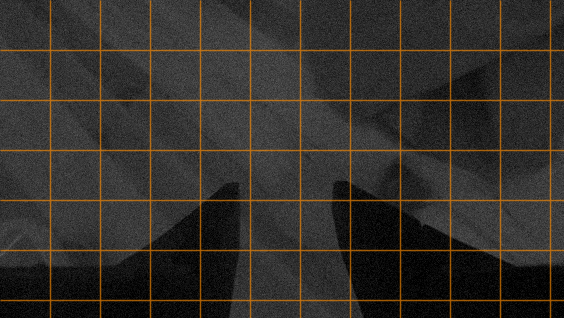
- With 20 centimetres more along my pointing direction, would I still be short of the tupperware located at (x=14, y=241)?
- No
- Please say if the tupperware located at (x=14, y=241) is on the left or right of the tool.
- Left
